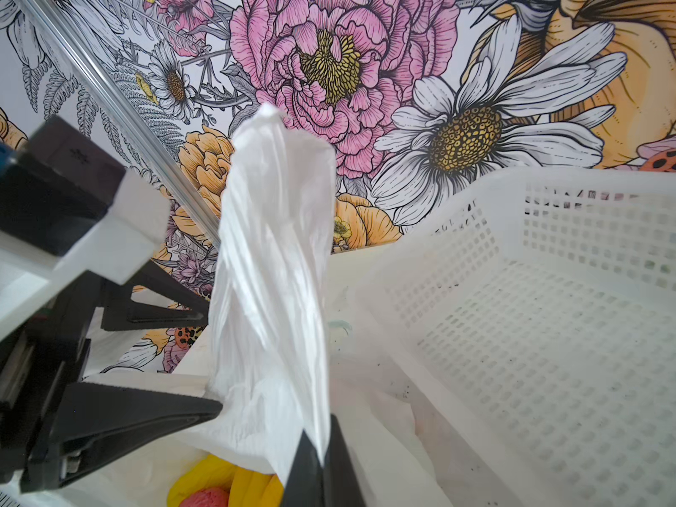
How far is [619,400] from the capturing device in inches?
9.39

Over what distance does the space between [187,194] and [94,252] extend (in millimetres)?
718

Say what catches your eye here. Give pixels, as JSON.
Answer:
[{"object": "fruit", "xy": [226, 478]}]

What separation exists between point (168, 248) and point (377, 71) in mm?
591

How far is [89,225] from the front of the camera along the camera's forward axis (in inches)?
3.63

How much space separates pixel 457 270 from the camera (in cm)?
38.8

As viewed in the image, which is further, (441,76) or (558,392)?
(441,76)

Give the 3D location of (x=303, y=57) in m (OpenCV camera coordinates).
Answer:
(-0.055, -0.284, 0.456)

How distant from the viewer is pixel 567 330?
0.975ft

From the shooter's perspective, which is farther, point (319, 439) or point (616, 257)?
point (616, 257)

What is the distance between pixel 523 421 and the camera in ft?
0.835

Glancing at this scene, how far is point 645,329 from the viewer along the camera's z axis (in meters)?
0.269

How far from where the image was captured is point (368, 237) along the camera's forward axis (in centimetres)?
63.0

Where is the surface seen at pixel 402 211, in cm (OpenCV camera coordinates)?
(12.0, -7.2, 55.9)

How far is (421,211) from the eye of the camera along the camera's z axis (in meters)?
0.542

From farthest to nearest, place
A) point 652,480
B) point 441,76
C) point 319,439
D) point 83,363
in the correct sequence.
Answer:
point 441,76
point 652,480
point 83,363
point 319,439

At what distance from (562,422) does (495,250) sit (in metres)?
0.207
